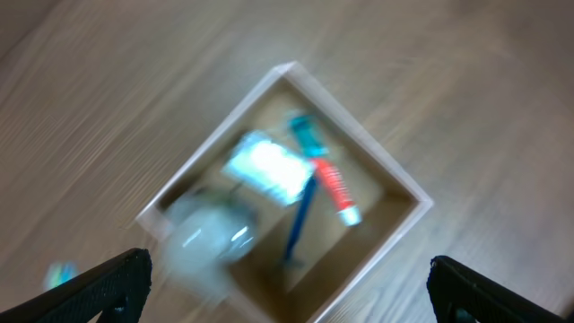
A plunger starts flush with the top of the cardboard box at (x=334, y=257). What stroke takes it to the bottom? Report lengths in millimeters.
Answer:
101
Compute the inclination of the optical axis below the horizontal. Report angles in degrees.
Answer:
87
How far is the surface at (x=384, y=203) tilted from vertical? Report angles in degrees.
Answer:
1
